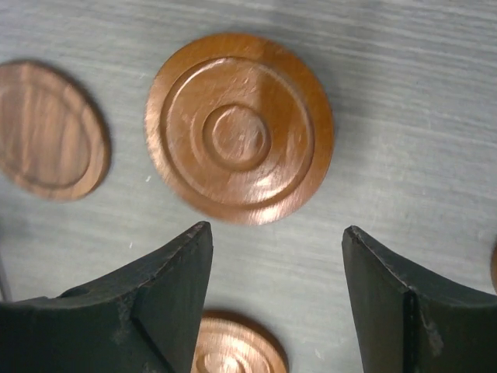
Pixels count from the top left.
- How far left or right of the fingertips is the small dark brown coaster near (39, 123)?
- Left by 5.9 in
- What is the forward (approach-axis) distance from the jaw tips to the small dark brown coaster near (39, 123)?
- Roughly 3.3 in
